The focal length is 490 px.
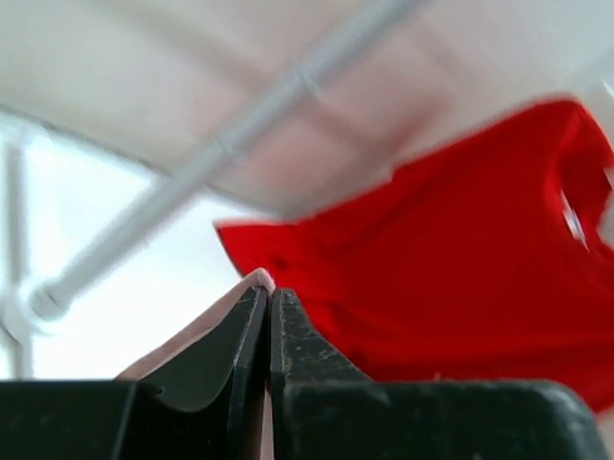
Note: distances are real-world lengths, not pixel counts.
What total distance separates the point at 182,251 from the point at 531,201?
0.42 metres

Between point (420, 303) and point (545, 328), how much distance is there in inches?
6.39

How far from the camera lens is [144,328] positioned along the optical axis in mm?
491

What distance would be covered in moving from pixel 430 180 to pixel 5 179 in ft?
1.72

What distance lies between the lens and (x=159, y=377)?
0.08 meters

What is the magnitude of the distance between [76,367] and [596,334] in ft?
1.68

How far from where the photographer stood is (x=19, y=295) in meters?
0.38

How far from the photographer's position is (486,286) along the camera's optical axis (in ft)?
2.02

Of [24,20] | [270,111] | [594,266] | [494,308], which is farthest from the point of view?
[494,308]

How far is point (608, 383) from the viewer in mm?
502

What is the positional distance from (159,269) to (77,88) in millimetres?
214

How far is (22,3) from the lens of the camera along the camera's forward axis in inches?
16.98

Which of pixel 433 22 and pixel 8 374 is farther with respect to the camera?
pixel 433 22

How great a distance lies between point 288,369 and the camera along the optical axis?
0.08m

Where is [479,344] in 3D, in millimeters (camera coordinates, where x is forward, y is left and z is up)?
(592, -206, -137)

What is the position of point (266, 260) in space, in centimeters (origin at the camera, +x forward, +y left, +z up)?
(68.6, 5.7, -4.2)

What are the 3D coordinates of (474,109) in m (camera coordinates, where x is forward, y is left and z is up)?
(0.773, -0.258, 0.186)

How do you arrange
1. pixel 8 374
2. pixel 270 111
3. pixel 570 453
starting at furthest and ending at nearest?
pixel 8 374 → pixel 270 111 → pixel 570 453

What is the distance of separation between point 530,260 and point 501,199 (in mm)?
87

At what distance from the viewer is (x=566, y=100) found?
620 mm

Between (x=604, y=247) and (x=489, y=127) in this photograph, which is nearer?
(x=604, y=247)

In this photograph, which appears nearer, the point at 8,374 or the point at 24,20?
the point at 8,374

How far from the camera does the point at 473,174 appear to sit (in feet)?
2.19
